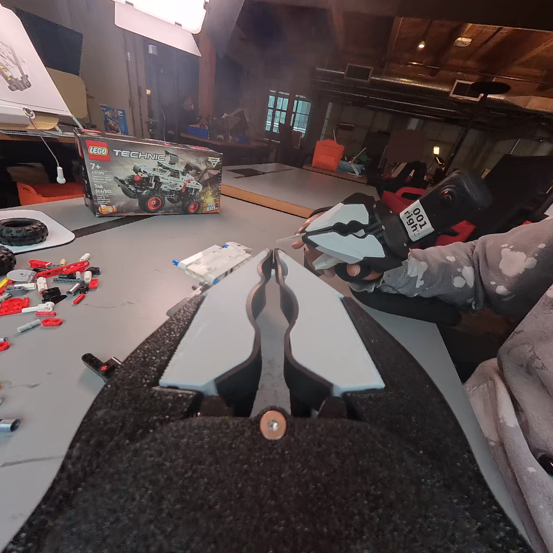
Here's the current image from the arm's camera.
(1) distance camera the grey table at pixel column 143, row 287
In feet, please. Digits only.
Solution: 1.0
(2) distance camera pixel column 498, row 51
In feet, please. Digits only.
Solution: 12.5
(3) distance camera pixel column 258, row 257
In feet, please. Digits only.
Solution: 0.4
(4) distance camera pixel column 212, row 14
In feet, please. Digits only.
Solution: 1.8
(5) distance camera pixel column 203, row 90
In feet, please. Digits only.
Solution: 11.1
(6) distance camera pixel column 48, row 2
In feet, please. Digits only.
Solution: 9.5
